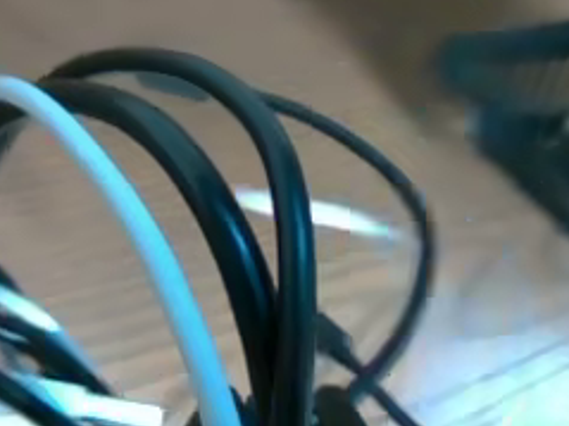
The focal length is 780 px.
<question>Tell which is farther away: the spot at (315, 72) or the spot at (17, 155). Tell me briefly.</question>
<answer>The spot at (315, 72) is deeper.</answer>
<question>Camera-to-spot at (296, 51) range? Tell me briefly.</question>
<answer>About 377 mm from the camera.</answer>
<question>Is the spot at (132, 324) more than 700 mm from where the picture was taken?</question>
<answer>No.</answer>
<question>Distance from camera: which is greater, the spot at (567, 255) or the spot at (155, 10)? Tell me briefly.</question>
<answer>It would be the spot at (567, 255).</answer>
